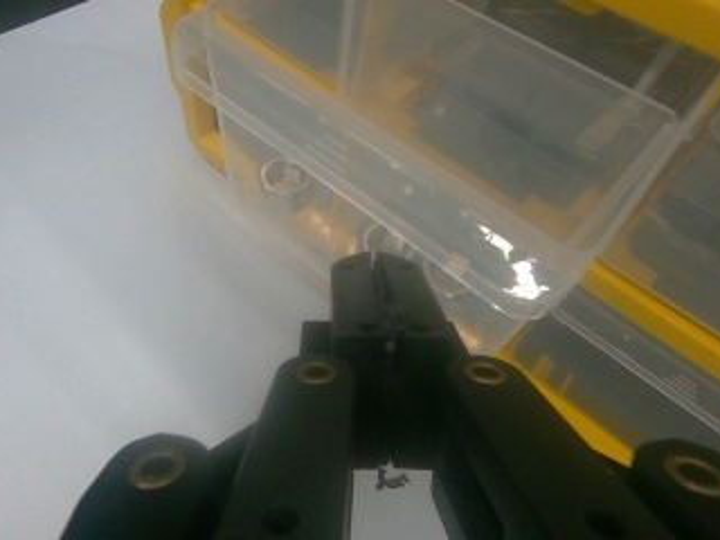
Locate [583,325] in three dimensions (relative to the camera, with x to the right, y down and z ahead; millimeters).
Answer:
(96, 24, 218)

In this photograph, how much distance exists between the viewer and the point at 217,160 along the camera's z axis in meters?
0.343

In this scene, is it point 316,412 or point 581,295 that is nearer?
point 316,412

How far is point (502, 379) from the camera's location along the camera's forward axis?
0.251 feet

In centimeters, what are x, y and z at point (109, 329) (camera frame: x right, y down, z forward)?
(-15.1, 3.6, 28.2)

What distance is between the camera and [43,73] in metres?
0.395

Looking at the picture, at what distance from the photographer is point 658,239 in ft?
0.609

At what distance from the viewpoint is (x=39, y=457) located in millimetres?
239

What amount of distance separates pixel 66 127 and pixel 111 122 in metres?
0.034

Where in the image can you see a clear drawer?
[433, 124]

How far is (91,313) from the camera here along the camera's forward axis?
28.6cm

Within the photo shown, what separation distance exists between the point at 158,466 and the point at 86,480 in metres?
0.227

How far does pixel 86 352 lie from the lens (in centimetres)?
27.3

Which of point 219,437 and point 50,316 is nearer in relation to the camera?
point 219,437

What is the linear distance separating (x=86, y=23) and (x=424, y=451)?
516 millimetres

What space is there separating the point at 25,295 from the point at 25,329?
2.4cm

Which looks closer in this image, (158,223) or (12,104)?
(158,223)

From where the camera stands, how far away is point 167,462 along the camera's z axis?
6.0 centimetres
